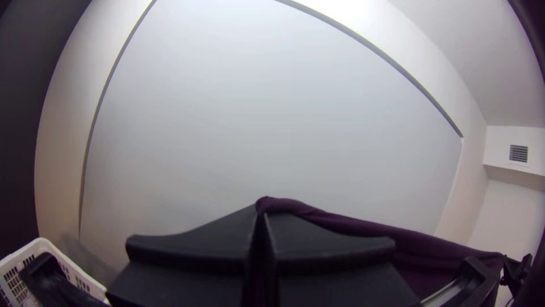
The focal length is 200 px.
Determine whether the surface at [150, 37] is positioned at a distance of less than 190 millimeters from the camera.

no

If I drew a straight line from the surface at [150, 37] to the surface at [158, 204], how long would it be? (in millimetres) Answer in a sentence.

The direct distance between the surface at [150, 37] and the surface at [158, 204] works out to 501 millimeters.

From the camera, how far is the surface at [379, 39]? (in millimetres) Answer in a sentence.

Measured from the camera, the surface at [379, 39] is 494 millimeters away.

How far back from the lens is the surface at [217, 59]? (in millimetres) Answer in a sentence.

The distance between the lens and the surface at [217, 59] is 475 millimeters.

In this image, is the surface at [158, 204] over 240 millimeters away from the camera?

yes

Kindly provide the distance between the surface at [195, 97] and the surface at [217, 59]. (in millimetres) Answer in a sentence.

From the surface at [195, 97] to the surface at [217, 59] it is 120 millimeters.

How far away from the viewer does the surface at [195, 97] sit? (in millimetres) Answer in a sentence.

Measured from the camera, the surface at [195, 97] is 478 millimeters away.

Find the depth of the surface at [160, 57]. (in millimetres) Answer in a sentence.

The estimated depth of the surface at [160, 57] from the camera is 458 millimeters.

